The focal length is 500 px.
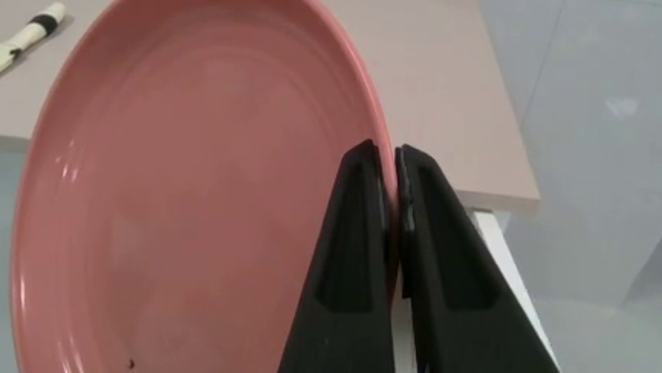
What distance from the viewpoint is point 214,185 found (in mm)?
170

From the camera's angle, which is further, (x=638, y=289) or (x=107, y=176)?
(x=638, y=289)

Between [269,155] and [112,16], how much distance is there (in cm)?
7.3

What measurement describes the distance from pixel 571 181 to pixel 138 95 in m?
1.132

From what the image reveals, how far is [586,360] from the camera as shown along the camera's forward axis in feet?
3.727

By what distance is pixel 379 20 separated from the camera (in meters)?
0.680

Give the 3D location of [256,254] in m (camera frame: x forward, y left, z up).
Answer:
(0.160, 0.024, -0.022)

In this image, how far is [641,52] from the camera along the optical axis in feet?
2.962

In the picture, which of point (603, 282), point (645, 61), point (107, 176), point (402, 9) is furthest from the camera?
point (603, 282)

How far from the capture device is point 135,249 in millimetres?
186

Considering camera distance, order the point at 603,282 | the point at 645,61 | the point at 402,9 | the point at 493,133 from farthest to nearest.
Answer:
the point at 603,282 → the point at 645,61 → the point at 402,9 → the point at 493,133

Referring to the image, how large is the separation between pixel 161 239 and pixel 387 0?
66.4 centimetres

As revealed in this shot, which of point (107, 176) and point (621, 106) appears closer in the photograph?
point (107, 176)

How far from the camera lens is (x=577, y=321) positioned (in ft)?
3.982

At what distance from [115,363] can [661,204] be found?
4.176ft

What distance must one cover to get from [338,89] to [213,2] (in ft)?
0.182

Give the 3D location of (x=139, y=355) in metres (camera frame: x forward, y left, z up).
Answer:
(0.179, 0.067, -0.059)

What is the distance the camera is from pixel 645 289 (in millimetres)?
1271

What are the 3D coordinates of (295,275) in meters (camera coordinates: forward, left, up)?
(0.151, 0.010, -0.027)

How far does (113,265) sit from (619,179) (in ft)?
3.853

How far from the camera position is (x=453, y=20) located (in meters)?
0.692

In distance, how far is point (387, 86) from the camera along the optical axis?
1.764ft

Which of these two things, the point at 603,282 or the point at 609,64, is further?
the point at 603,282
